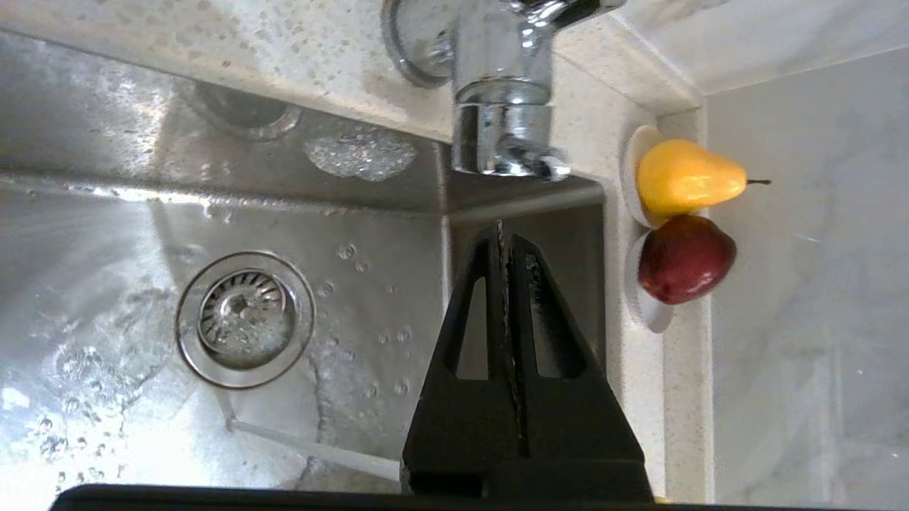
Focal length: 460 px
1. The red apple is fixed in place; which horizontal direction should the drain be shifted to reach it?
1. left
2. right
2. right
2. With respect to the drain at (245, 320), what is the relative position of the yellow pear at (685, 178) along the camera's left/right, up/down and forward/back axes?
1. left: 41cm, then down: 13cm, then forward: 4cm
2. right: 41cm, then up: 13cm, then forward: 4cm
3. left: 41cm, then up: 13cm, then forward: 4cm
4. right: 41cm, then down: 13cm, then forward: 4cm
2. right: 41cm, then up: 13cm, then forward: 4cm
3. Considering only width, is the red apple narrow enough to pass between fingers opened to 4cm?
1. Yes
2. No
2. No
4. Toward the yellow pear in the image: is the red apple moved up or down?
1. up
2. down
1. up
